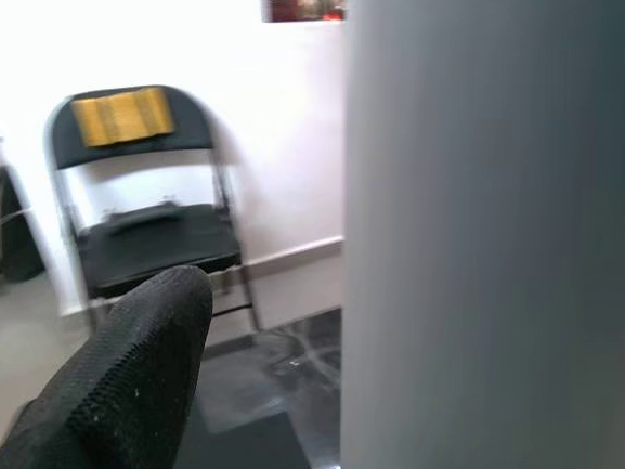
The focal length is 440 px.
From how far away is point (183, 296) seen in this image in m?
0.086

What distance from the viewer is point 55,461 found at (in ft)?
0.188

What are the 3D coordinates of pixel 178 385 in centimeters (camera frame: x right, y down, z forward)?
(-2.3, 2.6, 7.5)

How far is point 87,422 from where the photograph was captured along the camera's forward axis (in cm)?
6.0

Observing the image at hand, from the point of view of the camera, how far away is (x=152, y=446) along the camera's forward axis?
2.60 inches

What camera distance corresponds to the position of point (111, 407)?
0.061 meters

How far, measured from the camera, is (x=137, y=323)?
7.4 cm

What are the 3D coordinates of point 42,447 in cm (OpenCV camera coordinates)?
(-3.6, 2.9, 5.8)

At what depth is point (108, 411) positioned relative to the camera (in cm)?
6.1

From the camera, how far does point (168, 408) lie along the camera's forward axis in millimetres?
71

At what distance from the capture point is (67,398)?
0.063 meters
